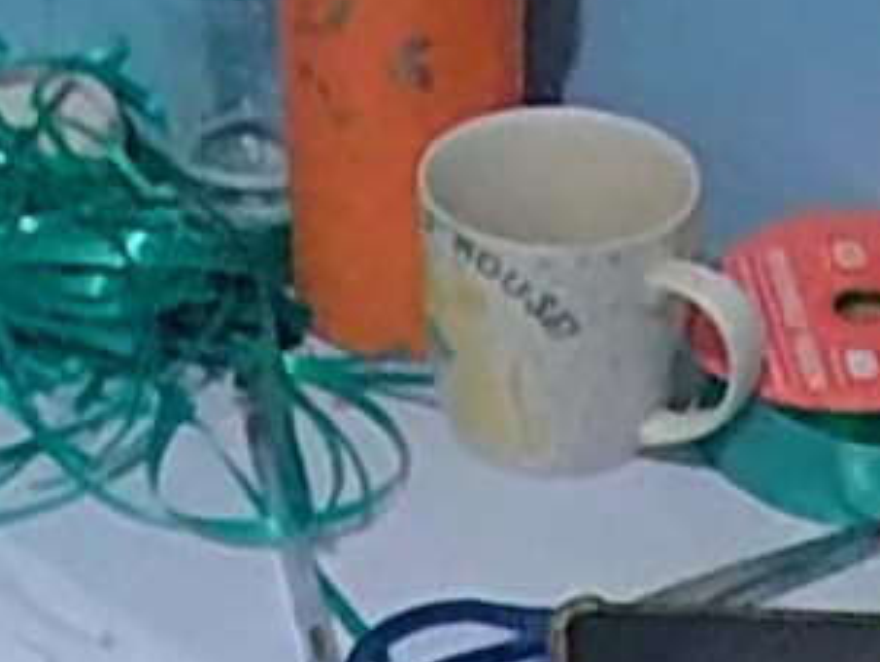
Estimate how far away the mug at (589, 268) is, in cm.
63.9
